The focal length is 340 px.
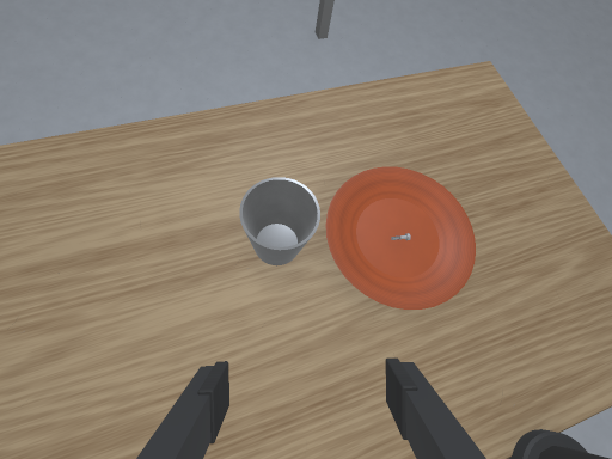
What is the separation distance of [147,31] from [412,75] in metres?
1.53

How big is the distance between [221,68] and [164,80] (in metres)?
0.26

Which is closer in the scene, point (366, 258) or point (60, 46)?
point (366, 258)

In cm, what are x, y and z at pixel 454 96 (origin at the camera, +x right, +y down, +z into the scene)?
(25.3, -22.7, 58.6)

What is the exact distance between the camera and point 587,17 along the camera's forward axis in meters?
2.08

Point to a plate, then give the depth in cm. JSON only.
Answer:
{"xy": [401, 262], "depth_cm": 45.0}

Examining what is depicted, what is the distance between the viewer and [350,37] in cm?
176.4

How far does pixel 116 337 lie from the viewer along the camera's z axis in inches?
14.93

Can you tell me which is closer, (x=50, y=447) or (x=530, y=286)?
(x=50, y=447)

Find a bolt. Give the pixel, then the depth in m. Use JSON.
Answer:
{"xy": [402, 237], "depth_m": 0.456}

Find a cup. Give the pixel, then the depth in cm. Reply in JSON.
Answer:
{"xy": [279, 219], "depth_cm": 44.2}

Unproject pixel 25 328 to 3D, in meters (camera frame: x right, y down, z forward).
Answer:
(-0.303, 0.107, 0.373)

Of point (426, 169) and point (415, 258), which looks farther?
point (426, 169)

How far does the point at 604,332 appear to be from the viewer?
0.45 m

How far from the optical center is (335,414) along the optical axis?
37.5cm

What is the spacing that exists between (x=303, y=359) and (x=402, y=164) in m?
0.31

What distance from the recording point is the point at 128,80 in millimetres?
1492

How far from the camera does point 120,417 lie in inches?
13.80

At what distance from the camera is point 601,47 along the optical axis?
1978 mm

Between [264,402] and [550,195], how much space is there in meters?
0.51
